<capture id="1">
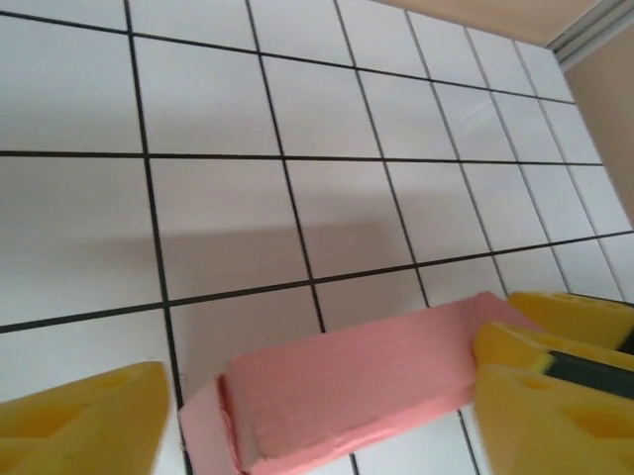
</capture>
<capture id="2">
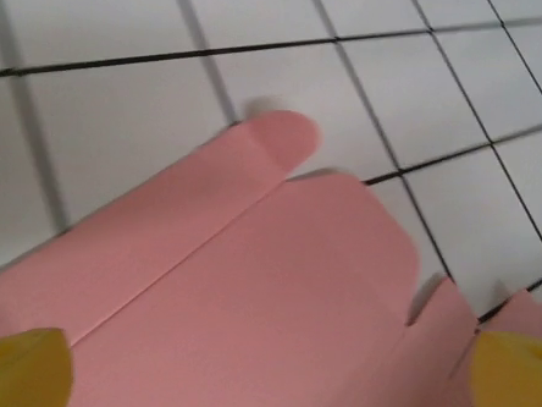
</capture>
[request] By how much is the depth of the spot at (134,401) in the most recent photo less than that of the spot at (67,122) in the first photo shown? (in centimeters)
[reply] 4.5 centimetres
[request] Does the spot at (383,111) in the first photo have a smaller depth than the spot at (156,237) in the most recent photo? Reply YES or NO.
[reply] NO
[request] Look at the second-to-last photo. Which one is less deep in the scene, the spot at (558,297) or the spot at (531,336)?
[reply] the spot at (531,336)
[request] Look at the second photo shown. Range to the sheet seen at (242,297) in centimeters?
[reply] approximately 23.3 centimetres
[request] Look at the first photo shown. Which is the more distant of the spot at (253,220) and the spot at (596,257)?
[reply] the spot at (596,257)
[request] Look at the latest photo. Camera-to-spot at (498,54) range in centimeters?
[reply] approximately 40.5 centimetres
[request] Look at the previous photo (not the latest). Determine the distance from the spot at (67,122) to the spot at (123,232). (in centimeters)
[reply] approximately 7.9 centimetres
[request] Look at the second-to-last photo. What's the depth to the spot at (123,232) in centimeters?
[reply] approximately 23.6 centimetres
